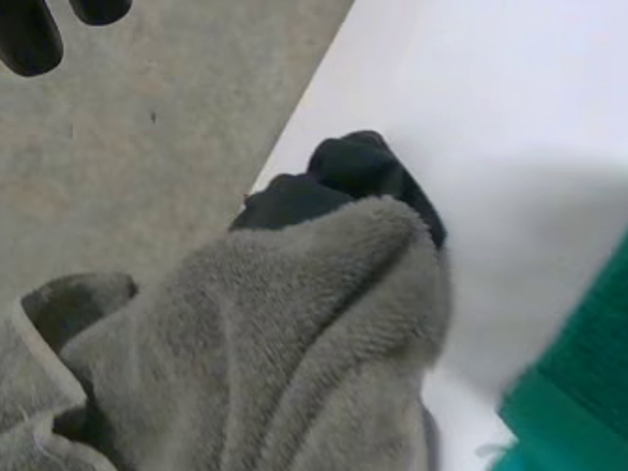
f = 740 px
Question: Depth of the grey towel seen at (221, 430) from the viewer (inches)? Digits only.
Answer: 11.1

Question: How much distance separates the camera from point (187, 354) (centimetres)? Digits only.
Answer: 29.4

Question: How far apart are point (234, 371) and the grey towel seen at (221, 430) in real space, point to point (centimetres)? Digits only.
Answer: 2.4

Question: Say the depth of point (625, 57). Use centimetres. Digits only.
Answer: 25.9

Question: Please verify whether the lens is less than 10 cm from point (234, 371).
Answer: Nope.

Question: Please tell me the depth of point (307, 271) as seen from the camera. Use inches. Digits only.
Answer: 10.8

